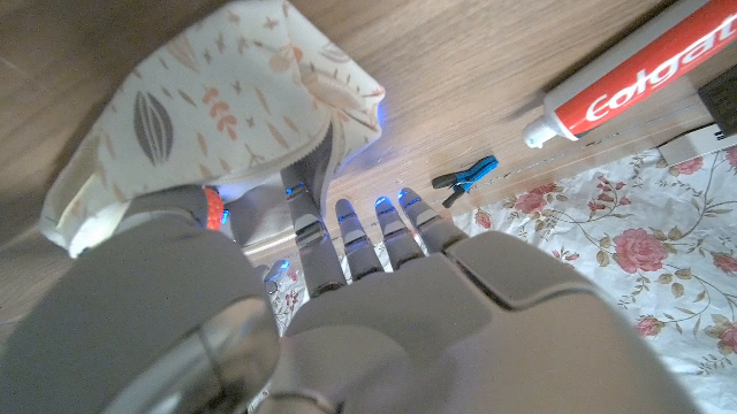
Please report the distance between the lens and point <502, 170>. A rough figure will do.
366 mm
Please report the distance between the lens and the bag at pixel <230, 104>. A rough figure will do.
84 mm
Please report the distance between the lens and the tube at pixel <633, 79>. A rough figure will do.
146 mm
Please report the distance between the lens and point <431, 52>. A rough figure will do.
121 mm
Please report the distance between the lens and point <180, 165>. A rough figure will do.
86 mm
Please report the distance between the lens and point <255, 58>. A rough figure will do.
81 mm
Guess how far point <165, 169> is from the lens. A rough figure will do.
86 mm
